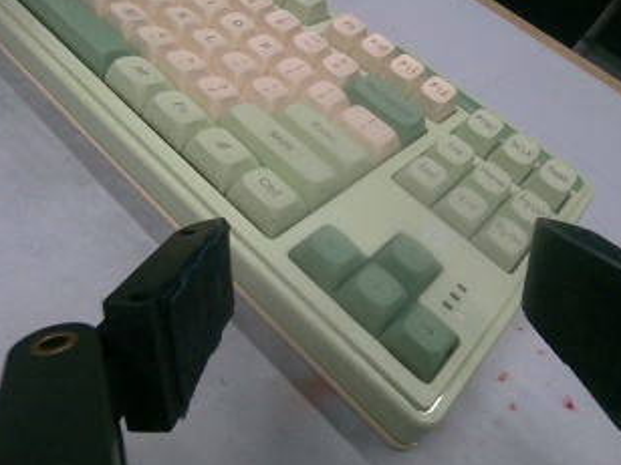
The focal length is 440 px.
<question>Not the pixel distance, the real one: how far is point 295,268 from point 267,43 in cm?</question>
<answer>about 11.4cm</answer>
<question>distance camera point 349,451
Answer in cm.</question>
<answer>about 12.9cm</answer>
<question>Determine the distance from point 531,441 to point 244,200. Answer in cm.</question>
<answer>about 12.7cm</answer>
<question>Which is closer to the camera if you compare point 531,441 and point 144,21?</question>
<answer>point 531,441</answer>
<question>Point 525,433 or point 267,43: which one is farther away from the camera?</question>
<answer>point 267,43</answer>
